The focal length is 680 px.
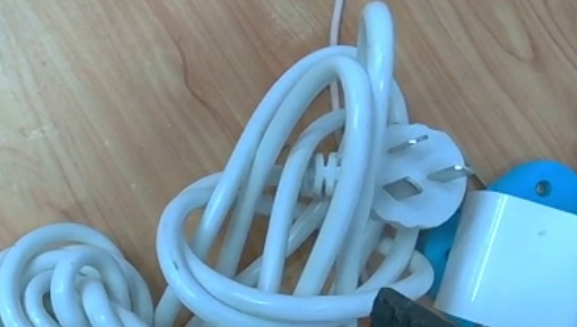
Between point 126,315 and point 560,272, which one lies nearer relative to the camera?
point 126,315

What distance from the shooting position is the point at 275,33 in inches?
10.28

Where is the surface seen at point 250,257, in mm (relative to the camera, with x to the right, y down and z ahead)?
(-14, 34, 246)

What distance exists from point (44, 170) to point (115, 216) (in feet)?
0.10

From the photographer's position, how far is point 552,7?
275 millimetres

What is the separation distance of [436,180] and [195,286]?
0.270 feet

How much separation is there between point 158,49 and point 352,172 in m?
0.10

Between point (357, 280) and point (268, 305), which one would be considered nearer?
point (268, 305)

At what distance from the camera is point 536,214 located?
22.2 cm

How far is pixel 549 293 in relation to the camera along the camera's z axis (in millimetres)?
221

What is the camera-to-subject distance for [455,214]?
9.38 inches

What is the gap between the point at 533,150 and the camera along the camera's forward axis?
0.887 ft

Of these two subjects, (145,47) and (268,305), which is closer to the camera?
(268,305)

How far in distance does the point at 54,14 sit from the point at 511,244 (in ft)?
0.59

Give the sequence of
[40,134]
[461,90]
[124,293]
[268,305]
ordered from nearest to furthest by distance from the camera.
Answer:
[268,305], [124,293], [40,134], [461,90]

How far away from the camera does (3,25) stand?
24.8cm

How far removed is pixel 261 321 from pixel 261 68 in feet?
0.35

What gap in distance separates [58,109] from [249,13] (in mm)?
80

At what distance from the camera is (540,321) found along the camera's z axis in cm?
22.0

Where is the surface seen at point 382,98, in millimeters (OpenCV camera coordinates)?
(25, -18, 194)

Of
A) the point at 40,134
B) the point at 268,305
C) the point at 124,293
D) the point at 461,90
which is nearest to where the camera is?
the point at 268,305

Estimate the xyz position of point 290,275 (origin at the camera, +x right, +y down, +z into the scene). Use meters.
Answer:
(0.000, 0.039, 0.235)

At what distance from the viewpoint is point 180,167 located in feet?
0.83
